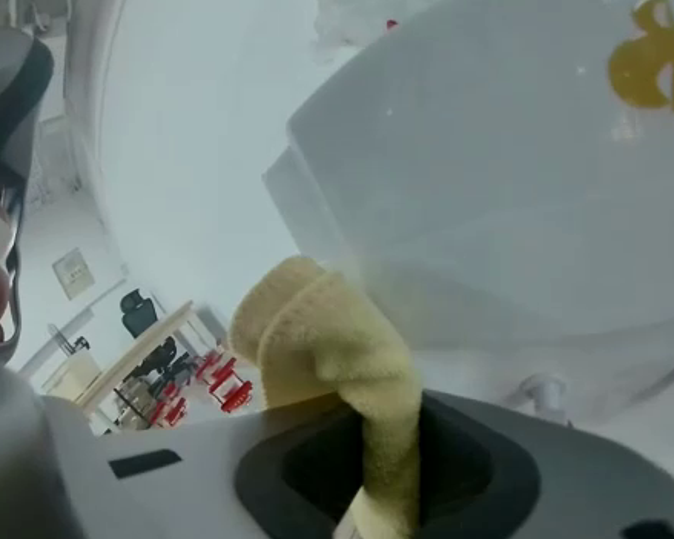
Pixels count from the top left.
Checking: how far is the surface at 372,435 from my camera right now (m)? Maybe 0.079 meters.
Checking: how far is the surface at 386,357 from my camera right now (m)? Maybe 0.084 meters.
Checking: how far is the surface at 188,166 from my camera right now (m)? Maybe 0.666 meters.
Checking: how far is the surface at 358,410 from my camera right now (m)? Maybe 0.081 meters.
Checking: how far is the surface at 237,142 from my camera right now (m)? Maybe 0.503 meters.
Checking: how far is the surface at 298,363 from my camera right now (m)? Maybe 0.091 meters.
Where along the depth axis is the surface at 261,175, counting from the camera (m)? Around 0.506 meters.
